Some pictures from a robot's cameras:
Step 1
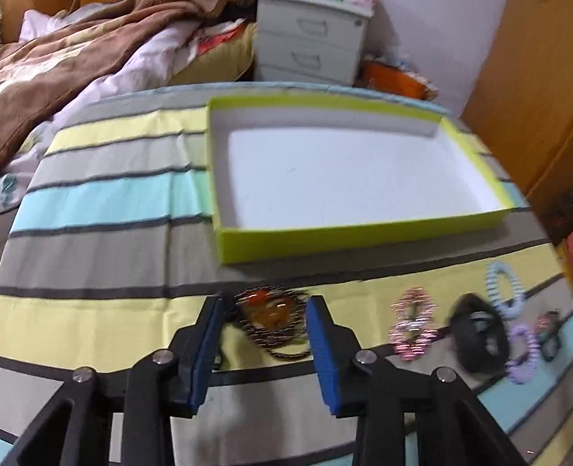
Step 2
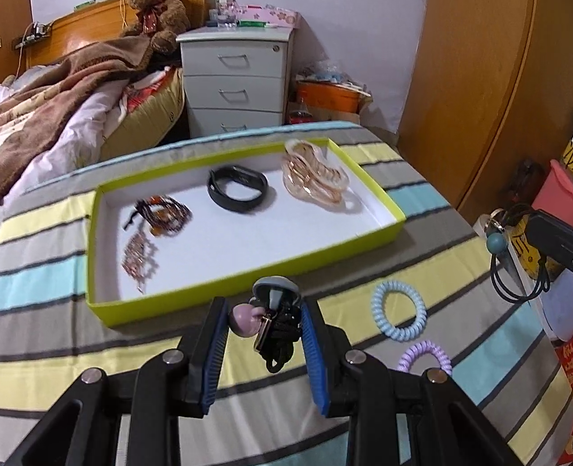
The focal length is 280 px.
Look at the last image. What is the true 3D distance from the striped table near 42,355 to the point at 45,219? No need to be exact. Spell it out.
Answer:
Eighteen centimetres.
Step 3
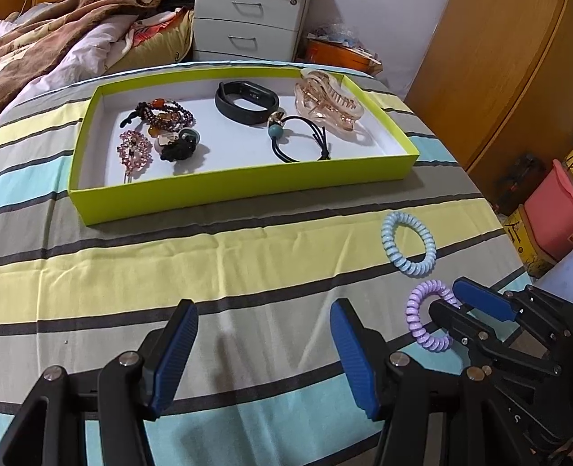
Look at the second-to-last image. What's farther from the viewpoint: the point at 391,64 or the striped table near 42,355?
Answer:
The point at 391,64.
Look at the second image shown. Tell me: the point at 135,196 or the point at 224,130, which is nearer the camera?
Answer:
The point at 135,196.
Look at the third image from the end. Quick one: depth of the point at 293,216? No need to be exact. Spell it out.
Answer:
Nineteen centimetres.
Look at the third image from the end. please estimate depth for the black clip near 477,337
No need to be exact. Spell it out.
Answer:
Thirteen centimetres.
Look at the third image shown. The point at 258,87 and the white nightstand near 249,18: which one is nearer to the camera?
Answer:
The point at 258,87.
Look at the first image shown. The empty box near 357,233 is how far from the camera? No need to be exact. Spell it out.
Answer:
Sixteen centimetres.
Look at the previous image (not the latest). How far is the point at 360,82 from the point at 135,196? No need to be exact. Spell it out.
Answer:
One hundred thirty-six centimetres.
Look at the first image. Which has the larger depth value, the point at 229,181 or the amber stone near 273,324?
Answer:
The point at 229,181.
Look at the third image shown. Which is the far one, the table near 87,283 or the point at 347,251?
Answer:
The point at 347,251.
